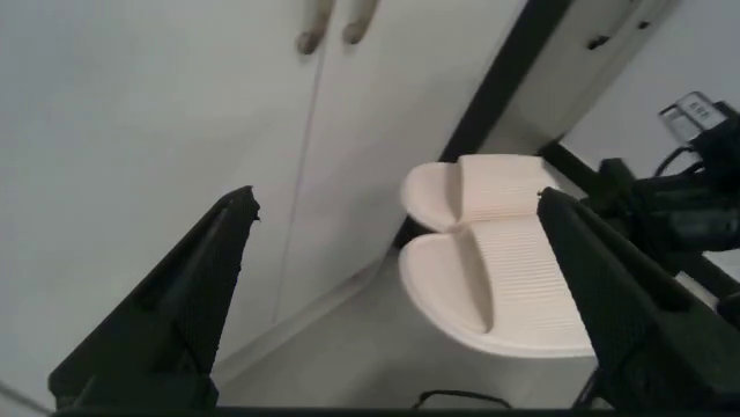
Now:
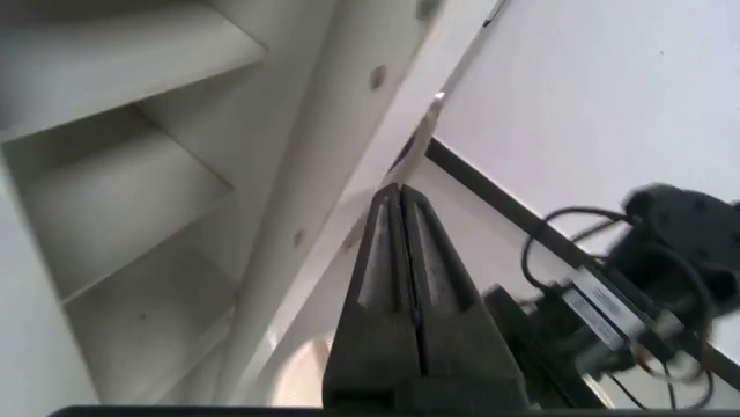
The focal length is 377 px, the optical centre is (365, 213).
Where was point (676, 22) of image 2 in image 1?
out of view
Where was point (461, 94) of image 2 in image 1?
[617, 87]
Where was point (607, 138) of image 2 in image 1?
out of view
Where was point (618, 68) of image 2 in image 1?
out of view
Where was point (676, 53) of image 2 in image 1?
out of view
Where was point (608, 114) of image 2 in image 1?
out of view
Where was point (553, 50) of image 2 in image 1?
out of view
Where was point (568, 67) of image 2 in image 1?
out of view
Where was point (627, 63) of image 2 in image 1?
out of view
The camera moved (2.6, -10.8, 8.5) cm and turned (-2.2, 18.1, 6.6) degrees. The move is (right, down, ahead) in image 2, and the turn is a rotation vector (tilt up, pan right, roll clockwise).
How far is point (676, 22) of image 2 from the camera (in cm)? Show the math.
Match in image 1: out of view, so can't triangulate
Estimated depth ≈ 83.2 cm
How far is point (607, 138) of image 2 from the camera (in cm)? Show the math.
Match in image 1: out of view, so can't triangulate
Estimated depth ≈ 101.2 cm
